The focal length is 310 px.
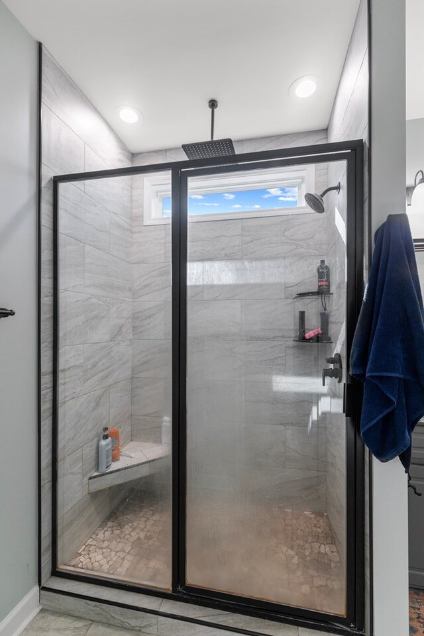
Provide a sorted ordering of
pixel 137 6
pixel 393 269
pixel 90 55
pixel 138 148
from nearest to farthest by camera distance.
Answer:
pixel 393 269, pixel 137 6, pixel 90 55, pixel 138 148

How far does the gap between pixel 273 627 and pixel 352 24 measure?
8.40 ft

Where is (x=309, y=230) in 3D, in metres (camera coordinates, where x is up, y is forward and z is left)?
(0.37, 1.34, -0.42)

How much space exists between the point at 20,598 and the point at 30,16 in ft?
8.18

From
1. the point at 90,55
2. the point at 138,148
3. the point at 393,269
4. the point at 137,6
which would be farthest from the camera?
the point at 138,148

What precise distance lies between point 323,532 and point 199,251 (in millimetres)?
1316

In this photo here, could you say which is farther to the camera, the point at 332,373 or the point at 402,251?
the point at 332,373

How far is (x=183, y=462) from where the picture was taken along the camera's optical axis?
1.41 meters

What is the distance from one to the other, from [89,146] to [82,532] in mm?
2103

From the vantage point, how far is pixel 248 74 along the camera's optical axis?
1641 mm

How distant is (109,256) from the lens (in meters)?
1.66

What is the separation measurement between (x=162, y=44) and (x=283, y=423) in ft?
5.99

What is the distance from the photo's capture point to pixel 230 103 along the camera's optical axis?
185cm

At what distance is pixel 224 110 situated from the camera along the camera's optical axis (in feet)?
6.30

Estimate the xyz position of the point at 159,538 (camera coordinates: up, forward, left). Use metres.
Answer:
(-1.01, 1.44, 0.24)

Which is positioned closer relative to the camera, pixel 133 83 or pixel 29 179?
pixel 29 179

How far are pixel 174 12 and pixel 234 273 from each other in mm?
1124

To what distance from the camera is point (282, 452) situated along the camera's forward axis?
135cm

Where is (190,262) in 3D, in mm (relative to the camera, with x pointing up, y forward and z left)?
(253, 1423, 97)

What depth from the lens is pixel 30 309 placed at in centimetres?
143

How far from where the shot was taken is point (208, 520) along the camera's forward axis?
1400 mm

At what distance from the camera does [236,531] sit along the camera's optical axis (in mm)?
1377

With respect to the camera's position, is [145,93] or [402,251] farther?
[145,93]
